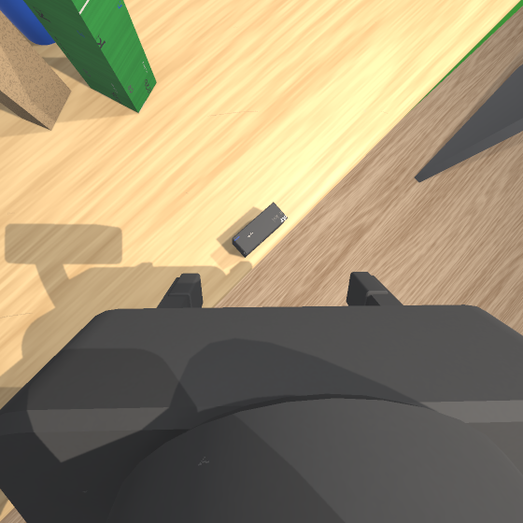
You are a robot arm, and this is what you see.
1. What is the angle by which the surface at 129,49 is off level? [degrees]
90
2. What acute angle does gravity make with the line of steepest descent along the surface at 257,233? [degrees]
90
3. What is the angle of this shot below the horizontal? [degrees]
83
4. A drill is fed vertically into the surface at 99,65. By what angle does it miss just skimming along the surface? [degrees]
0
